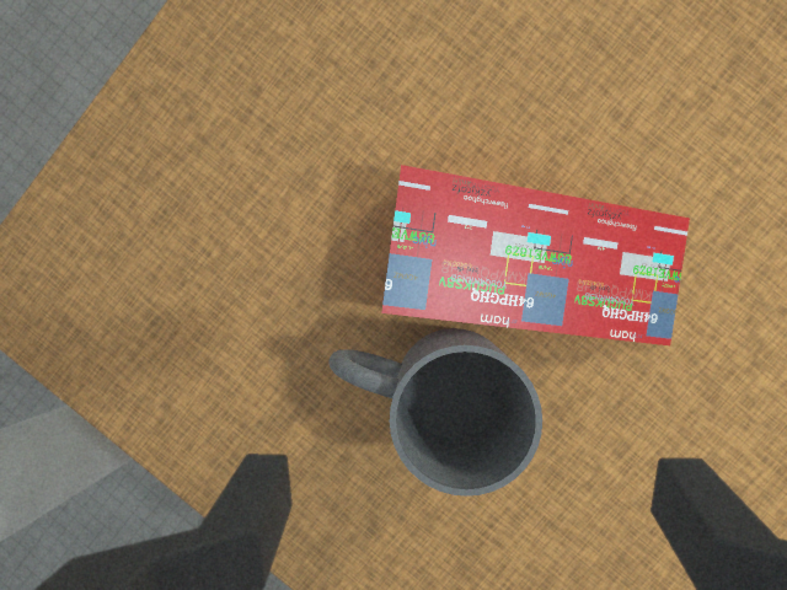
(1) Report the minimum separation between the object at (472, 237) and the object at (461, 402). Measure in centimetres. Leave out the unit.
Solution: 0.7
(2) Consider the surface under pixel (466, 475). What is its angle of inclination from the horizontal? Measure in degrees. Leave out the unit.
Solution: 90
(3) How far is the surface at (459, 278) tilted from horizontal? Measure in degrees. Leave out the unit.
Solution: 17
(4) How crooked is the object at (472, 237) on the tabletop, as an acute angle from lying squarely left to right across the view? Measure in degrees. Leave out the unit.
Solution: 8
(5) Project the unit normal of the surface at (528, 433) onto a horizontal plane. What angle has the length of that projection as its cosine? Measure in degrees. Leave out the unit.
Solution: 1
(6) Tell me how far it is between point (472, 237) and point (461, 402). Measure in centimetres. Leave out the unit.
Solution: 10.1
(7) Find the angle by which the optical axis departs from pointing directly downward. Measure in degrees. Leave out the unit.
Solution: 3
